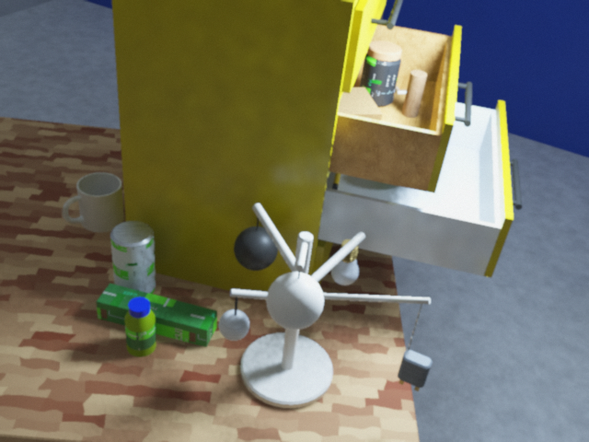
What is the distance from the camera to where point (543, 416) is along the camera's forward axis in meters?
2.146

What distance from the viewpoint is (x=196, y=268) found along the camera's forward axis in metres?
1.102

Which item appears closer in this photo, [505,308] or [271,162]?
[271,162]

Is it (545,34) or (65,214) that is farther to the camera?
(545,34)

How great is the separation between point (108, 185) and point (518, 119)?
3029 millimetres

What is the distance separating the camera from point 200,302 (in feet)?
3.557

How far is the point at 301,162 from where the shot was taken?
93.7 centimetres

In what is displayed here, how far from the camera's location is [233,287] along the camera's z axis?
43.62 inches

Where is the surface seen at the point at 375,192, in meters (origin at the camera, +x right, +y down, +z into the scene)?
(0.144, -0.050, 1.150)

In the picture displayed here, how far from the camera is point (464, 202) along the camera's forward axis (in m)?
1.155

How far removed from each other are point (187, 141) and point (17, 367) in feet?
1.345

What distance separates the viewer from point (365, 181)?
117.6cm

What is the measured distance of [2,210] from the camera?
1228 mm

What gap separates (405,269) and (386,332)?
1.646 m

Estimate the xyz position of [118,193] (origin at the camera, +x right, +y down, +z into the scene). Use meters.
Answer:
(-0.321, -0.049, 1.184)

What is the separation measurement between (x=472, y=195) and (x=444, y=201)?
6.3 cm

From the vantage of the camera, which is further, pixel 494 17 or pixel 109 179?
pixel 494 17
